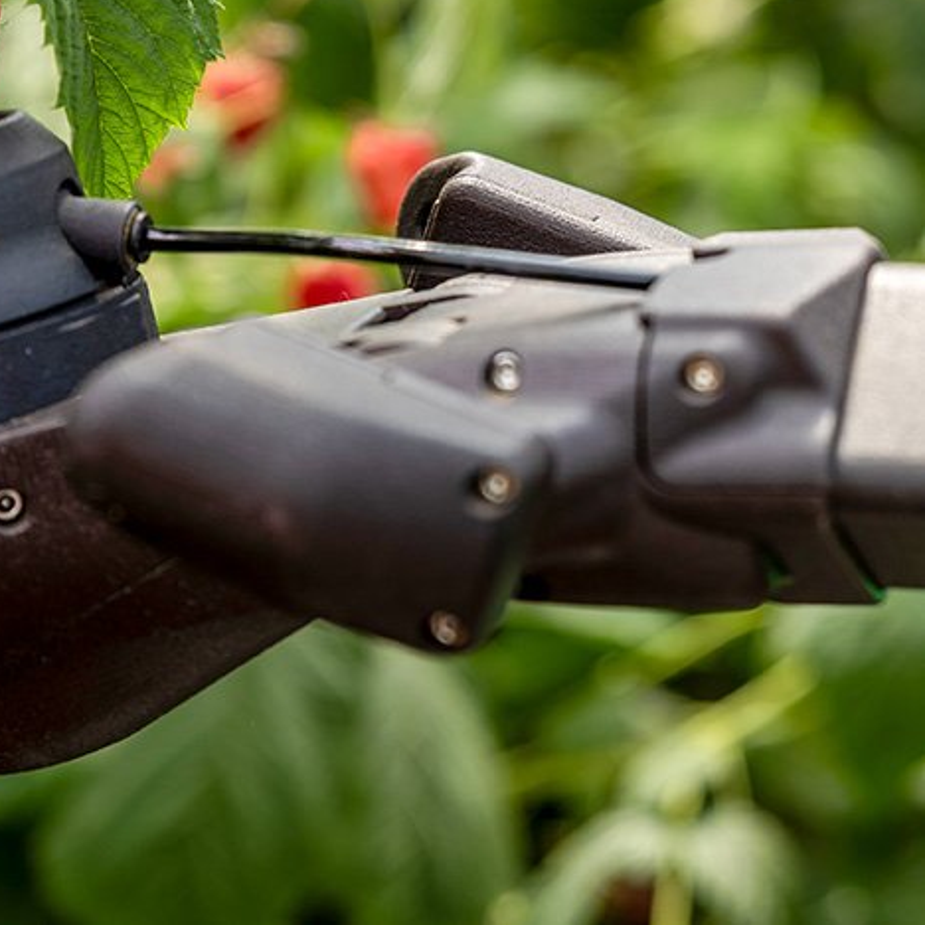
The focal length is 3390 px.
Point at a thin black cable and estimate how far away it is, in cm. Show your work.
Pixel: (392, 253)
Edge pixels: (131, 234), (657, 277)
Apparent size = √((657 − 131)² + (277 − 234)²) = 528 px
Real size ≈ 5.6 cm
Distance = focal length × real size ÷ apparent size = 3390 × 5.6 ÷ 528 = 36.0 cm
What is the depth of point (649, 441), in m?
0.338
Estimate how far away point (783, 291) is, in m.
0.339
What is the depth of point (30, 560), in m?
0.365
